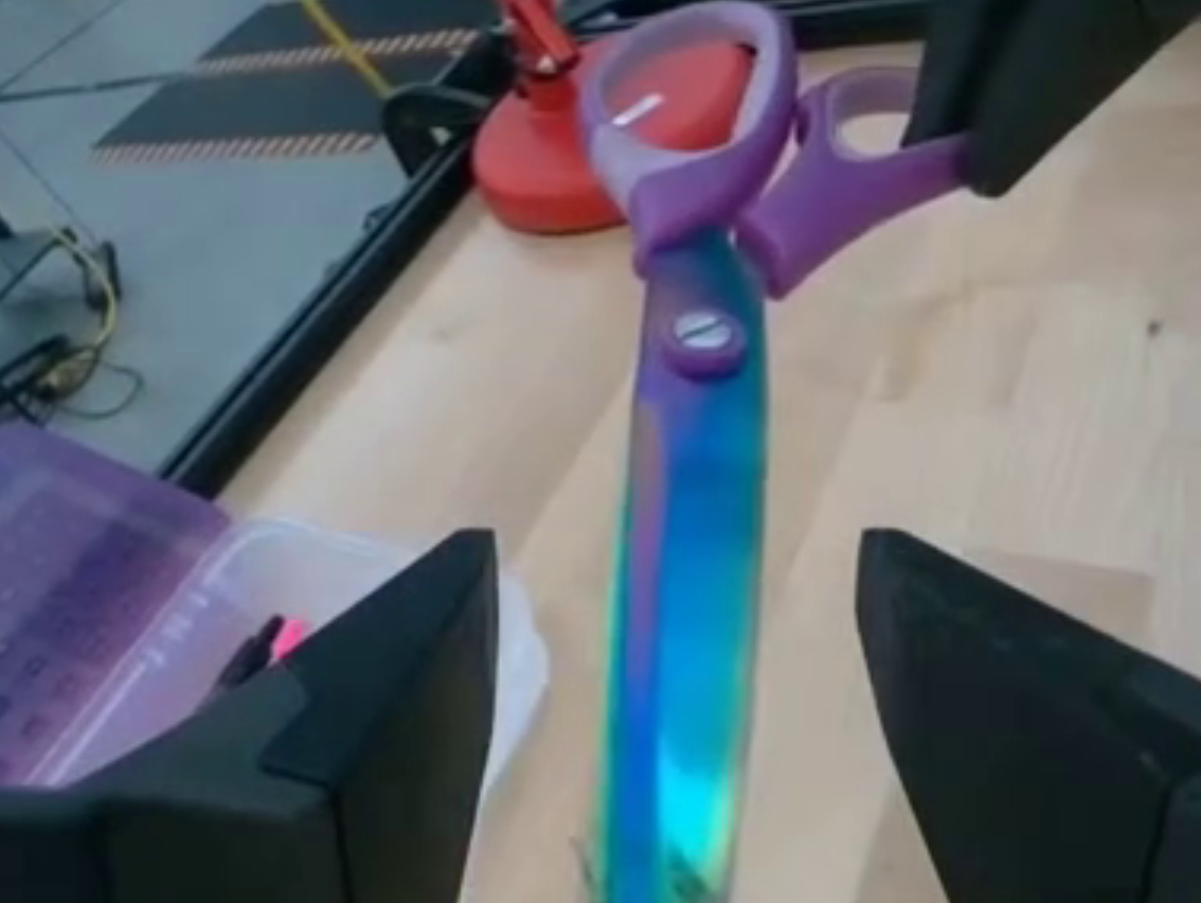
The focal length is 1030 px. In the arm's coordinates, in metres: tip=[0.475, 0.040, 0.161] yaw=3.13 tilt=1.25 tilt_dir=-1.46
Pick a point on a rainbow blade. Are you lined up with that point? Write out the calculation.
Rainbow blade: pixel (678, 618)
Going straight down, the gripper lands at: (684, 578)
Offset right in the picture ≈ 0.002 m
Offset up in the picture ≈ -0.012 m
Picture right, in the arm's axes = (cos(yaw), sin(yaw)) = (cos(3.13), sin(3.13)) = (-1.000, 0.012)
Picture up, in the arm's axes = (-sin(yaw), cos(yaw)) = (-0.012, -1.000)
Move = offset right * picture right + offset up * picture up = 0.002 * (-1.000, 0.012) + (-0.012) * (-0.012, -1.000) = (-0.002, 0.012) m
Goal = tip + move = (0.475, 0.040) + (-0.002, 0.012) = (0.473, 0.052) m
Distance to move = sqrt((-0.002)^2 + 0.012^2) = 0.012 m
Lined up (within 0.02 m)? 0.012 < 0.02, so yes
